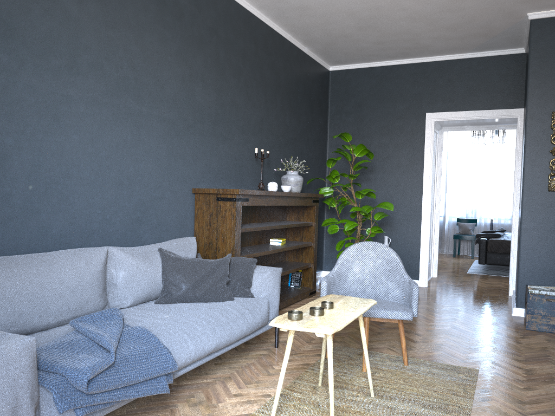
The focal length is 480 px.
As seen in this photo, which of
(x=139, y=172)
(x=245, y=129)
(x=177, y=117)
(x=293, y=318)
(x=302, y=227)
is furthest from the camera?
(x=302, y=227)

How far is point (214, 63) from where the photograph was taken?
4.24m

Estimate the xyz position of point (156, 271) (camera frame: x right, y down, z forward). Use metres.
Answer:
(-0.76, 0.35, 3.04)

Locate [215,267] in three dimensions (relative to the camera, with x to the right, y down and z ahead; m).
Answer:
(-0.40, 0.34, 3.16)

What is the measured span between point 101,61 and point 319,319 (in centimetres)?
216

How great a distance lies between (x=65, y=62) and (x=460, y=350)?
11.0ft

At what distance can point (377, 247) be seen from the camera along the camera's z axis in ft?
11.5

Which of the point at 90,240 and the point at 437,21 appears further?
the point at 437,21

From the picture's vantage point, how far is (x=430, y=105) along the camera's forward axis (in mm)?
6264

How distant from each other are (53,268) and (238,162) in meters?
2.51

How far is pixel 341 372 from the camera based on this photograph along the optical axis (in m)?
3.08

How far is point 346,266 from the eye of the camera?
11.4ft

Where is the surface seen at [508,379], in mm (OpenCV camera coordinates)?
(1471, 1043, 3059)

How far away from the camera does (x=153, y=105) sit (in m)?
3.55

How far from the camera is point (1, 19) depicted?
2479 mm

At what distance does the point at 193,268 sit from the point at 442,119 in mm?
4388

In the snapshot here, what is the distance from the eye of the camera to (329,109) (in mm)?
6870

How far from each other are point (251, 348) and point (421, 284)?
11.4 ft

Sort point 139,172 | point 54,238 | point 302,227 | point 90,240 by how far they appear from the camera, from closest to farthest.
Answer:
point 54,238 → point 90,240 → point 139,172 → point 302,227

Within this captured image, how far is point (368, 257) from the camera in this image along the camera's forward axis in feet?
11.5

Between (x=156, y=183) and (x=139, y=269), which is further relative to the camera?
(x=156, y=183)

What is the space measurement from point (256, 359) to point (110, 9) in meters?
2.52

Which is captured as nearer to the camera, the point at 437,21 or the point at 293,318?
the point at 293,318
